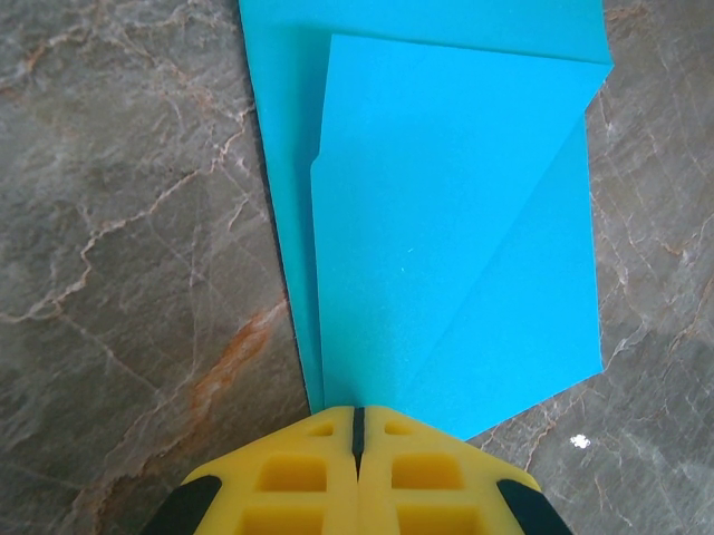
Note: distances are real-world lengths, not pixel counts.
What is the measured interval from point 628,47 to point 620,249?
60mm

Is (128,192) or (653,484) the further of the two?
(653,484)

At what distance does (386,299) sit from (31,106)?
0.07 metres

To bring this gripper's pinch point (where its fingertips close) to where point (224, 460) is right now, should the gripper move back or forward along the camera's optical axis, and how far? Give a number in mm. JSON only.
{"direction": "back", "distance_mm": 25}

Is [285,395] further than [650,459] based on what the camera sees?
No

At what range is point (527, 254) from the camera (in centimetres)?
11.6

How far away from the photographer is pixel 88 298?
71 mm

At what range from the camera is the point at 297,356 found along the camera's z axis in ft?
0.29

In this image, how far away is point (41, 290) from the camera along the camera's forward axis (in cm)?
6.8

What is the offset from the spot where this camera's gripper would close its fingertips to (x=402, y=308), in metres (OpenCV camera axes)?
(0.010, -0.026, 0.004)

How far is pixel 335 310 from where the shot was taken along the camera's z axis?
9.0 cm

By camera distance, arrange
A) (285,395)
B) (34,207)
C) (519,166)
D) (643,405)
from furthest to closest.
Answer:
(643,405) → (519,166) → (285,395) → (34,207)

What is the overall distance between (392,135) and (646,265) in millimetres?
104

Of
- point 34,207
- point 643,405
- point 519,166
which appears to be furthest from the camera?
point 643,405

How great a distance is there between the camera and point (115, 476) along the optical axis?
0.07 m

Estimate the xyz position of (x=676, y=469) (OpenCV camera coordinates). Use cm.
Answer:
(12.0, 7.4, 16.1)

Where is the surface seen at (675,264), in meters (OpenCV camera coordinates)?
(0.111, -0.001, 0.149)

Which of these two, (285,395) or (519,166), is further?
(519,166)

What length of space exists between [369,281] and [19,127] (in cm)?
6.5

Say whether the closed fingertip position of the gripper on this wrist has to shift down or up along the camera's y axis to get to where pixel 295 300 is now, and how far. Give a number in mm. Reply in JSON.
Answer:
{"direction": "up", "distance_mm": 28}

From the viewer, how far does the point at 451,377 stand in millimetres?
107

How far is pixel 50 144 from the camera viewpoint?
6.7 centimetres

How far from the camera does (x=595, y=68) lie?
0.401 feet

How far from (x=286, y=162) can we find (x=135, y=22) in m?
0.03

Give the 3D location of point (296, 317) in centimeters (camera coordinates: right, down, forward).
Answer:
(-1.1, 1.0, 8.7)

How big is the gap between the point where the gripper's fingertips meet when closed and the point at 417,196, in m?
0.05

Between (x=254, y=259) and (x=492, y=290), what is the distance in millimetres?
61
